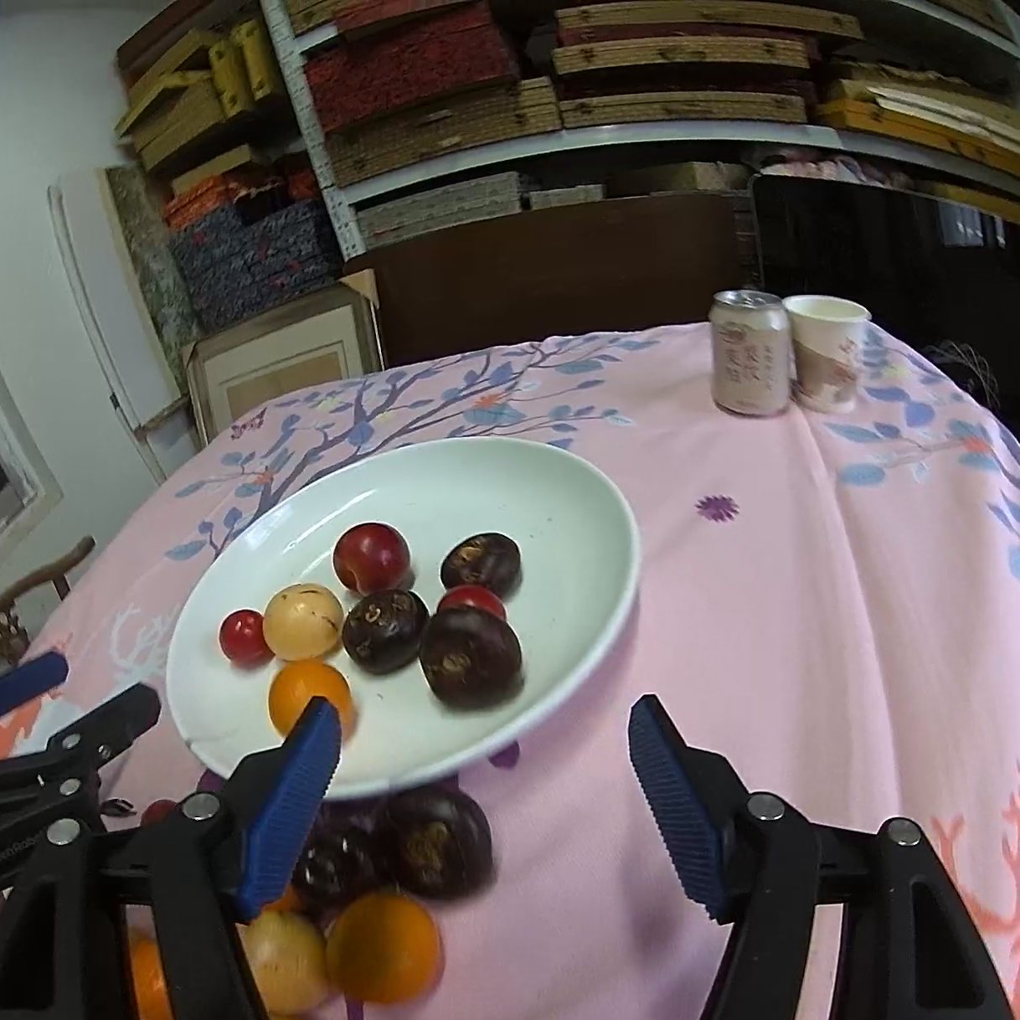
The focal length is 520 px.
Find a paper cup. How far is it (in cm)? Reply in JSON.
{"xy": [825, 327], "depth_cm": 28.6}
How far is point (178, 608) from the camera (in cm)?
33.7
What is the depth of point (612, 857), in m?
0.157
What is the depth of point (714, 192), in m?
0.779
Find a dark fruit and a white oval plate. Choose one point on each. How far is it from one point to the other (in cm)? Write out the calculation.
Dark fruit: at (383, 629), depth ~ 22.8 cm
White oval plate: at (439, 493), depth ~ 33.7 cm
Difference across the image ~ 7.9 cm
Depth difference = 33.7 - 22.8 = 10.9 cm
Total distance = sqrt(difference across the image**2 + depth difference**2) = sqrt(7.9**2 + 10.9**2) = 13.5 cm
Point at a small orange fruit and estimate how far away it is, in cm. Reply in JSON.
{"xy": [383, 950], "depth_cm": 12.3}
